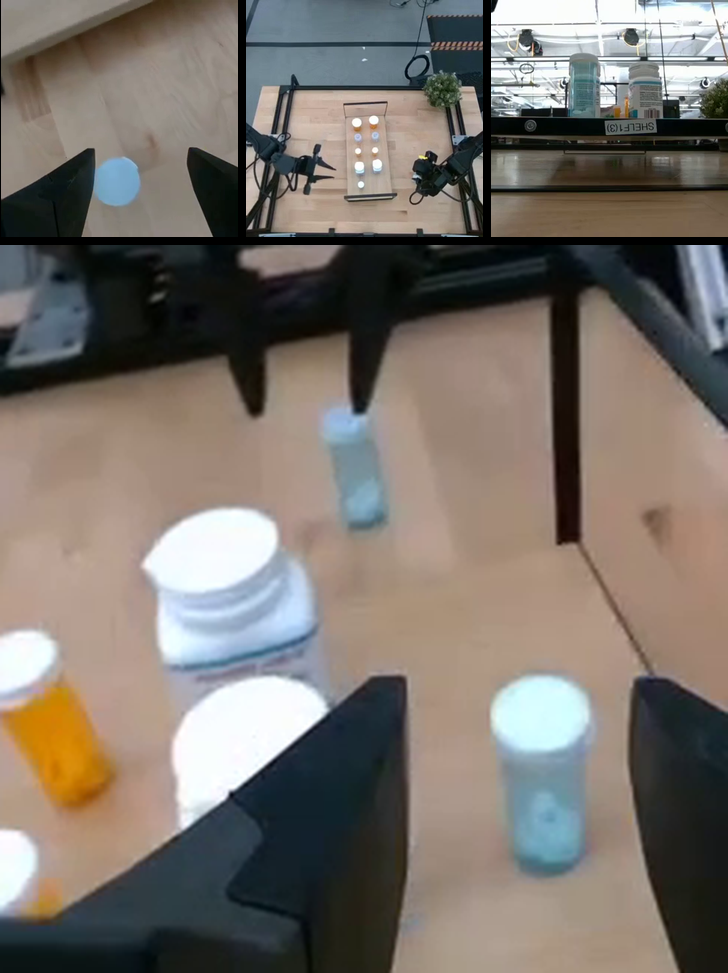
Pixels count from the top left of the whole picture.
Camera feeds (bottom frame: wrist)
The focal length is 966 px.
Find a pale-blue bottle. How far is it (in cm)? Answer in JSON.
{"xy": [542, 775], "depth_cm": 25.2}
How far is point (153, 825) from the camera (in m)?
0.316
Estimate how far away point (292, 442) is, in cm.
57.1
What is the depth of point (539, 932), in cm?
27.1
